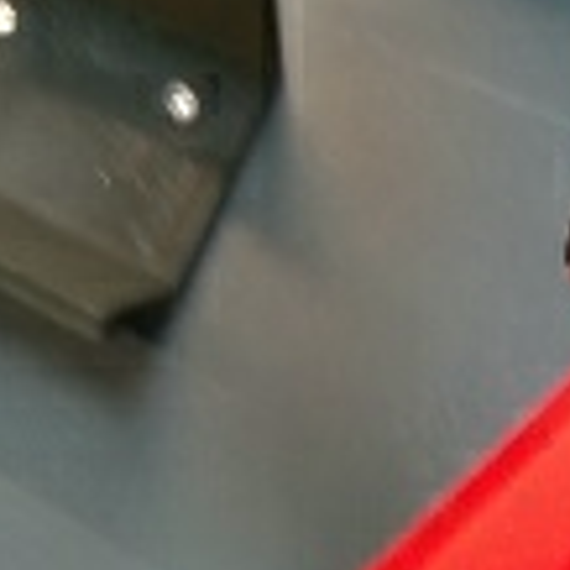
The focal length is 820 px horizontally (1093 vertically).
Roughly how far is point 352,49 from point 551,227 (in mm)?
88

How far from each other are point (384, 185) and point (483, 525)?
0.11m

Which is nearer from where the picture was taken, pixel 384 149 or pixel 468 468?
pixel 468 468

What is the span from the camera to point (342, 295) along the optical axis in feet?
0.85

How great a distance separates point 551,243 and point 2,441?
0.572 feet

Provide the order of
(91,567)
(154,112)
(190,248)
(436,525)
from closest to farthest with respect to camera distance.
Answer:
1. (436,525)
2. (91,567)
3. (190,248)
4. (154,112)

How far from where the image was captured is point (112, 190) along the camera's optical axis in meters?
0.27

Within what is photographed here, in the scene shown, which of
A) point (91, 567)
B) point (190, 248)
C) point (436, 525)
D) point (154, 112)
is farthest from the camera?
point (154, 112)

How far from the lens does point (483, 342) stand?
0.25m

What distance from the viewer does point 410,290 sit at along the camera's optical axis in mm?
257

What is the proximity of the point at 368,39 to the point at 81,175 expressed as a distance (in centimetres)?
10.8

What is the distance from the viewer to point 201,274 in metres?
0.27

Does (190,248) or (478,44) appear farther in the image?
(478,44)

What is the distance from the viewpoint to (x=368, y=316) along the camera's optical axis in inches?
10.05

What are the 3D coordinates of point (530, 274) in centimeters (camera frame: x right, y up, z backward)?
(7.9, 0.3, -25.5)

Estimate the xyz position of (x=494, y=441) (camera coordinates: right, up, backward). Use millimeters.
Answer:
(61, -34, -236)

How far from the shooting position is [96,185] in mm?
274

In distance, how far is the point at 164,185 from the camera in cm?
27.2

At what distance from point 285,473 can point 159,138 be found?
0.10m

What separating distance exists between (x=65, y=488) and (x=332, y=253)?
95mm

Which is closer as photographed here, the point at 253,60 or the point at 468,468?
the point at 468,468

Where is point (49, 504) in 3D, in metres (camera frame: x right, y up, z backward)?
(-0.066, -0.046, -0.242)

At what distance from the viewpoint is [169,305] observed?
262 mm
